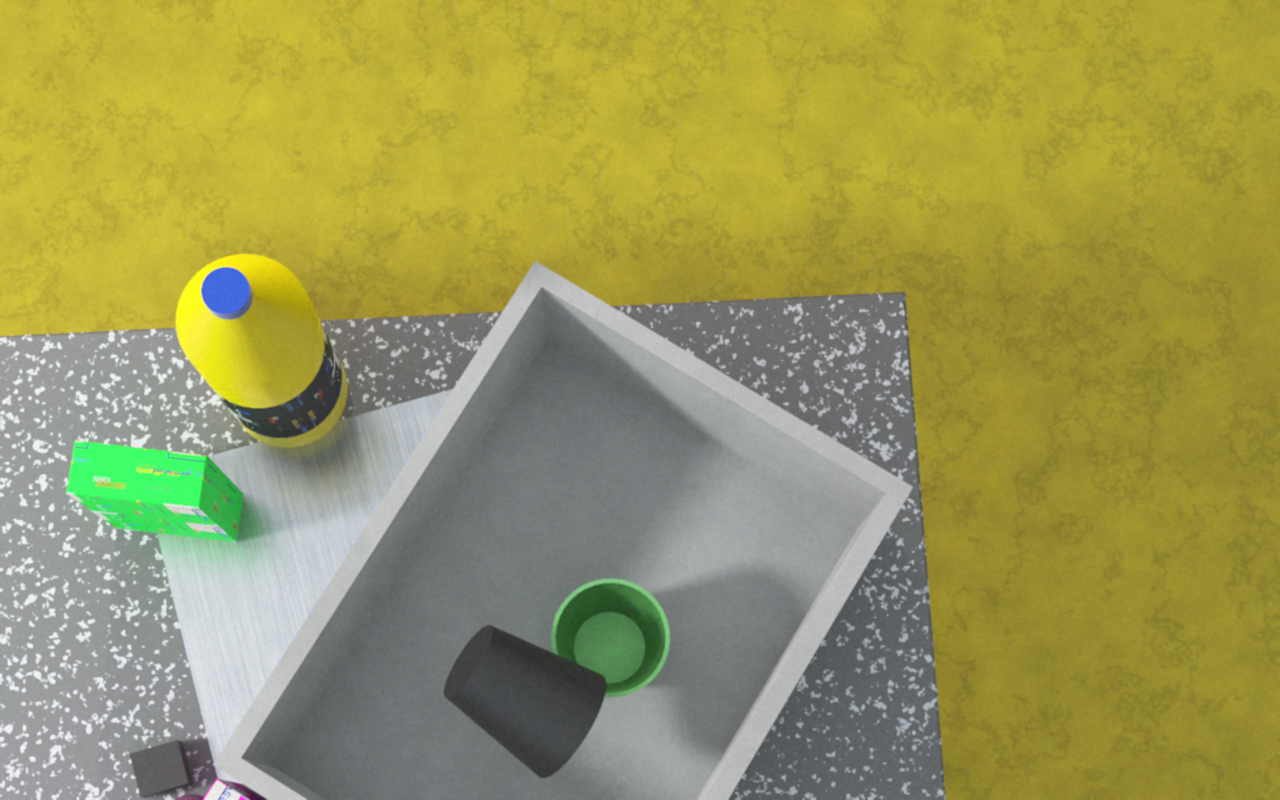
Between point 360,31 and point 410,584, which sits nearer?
point 410,584

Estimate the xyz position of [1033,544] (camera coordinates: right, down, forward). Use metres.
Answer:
(0.430, 0.158, 2.518)

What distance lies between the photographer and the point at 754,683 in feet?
5.559

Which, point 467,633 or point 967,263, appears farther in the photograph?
point 967,263

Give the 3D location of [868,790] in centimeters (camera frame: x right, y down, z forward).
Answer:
(16.7, 28.5, 168.4)

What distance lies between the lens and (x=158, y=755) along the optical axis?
165.6 centimetres

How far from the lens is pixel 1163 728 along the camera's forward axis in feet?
8.145

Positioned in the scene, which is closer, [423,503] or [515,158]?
[423,503]

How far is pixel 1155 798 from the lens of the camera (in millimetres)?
2468

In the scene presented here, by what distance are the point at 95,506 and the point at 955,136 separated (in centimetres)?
130.4

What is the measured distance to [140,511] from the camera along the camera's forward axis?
1594 millimetres

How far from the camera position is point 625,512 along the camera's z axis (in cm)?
171.7

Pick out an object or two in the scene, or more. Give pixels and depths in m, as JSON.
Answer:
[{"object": "cup", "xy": [526, 697], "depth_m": 1.532}, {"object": "box", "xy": [155, 491], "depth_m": 1.546}]

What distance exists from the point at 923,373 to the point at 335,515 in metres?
1.004

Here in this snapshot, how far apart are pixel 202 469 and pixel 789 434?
0.396 metres

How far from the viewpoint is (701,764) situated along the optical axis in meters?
1.682

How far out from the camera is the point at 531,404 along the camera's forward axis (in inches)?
68.16

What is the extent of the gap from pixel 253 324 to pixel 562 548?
353mm
